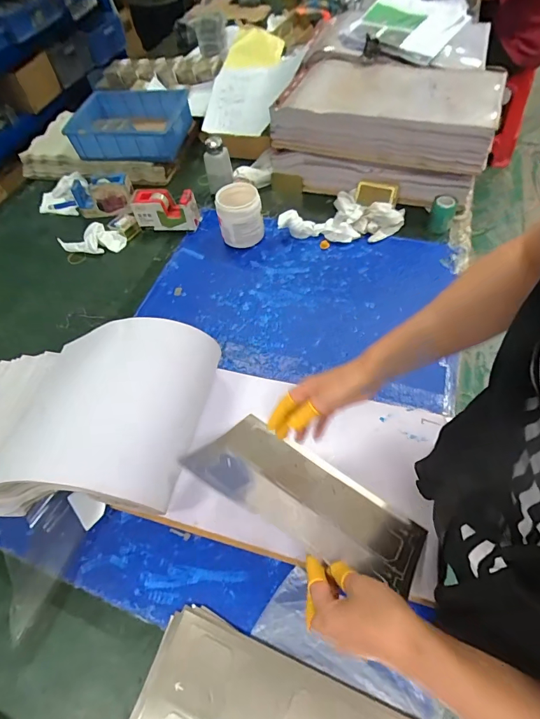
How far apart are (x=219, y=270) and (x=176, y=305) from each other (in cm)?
12.4

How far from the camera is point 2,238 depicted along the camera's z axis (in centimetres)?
96.5

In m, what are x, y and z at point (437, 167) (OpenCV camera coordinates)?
(0.361, -0.415, 0.828)

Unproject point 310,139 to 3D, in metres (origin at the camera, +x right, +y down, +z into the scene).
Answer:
(0.092, -0.501, 0.873)

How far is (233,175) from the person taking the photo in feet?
3.21

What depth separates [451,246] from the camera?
825 mm

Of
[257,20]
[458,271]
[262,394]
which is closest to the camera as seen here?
[262,394]

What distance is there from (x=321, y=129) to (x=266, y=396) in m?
0.61

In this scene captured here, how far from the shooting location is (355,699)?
0.44 meters

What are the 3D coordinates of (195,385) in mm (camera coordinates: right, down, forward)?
(-109, 38, 560)

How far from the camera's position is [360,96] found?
2.775 ft

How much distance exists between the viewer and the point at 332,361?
69.4 cm

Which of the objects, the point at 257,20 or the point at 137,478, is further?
the point at 257,20

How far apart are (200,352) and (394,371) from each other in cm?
27.6

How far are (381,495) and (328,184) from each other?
2.442ft

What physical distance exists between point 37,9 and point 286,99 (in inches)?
62.81

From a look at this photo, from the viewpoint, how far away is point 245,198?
0.85 metres

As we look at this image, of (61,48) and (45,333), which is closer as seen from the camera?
(45,333)

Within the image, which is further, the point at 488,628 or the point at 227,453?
the point at 227,453

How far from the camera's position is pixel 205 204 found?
3.228 feet

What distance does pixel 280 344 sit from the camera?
0.72 metres

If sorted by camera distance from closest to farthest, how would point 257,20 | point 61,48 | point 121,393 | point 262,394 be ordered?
point 121,393, point 262,394, point 257,20, point 61,48

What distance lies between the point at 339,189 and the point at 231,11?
1.08 m
